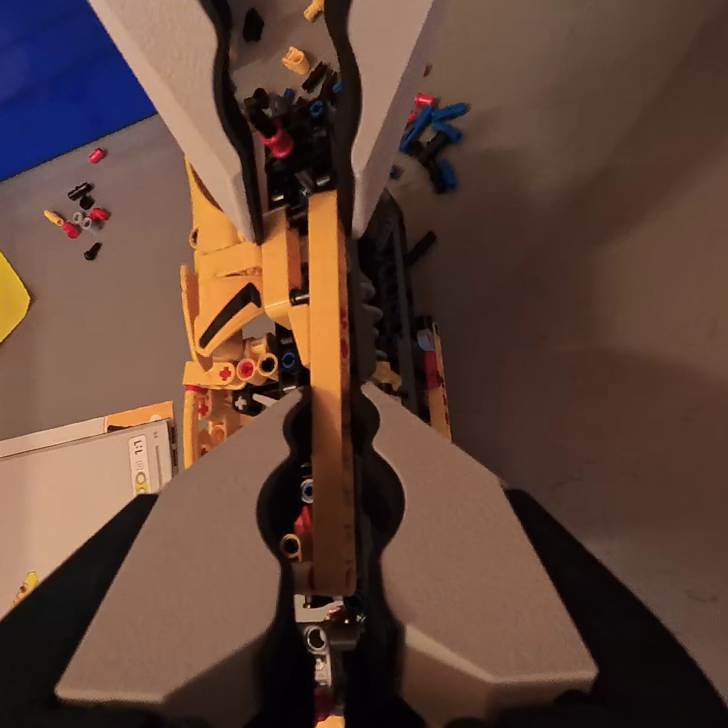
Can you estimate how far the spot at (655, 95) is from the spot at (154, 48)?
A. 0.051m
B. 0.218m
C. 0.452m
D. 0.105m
B
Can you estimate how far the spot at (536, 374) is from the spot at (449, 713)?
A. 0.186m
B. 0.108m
A
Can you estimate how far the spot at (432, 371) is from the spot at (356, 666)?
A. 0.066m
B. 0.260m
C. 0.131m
C
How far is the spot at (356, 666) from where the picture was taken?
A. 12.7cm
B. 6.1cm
A
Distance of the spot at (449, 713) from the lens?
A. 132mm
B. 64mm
B
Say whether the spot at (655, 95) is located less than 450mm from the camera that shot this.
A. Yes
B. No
A
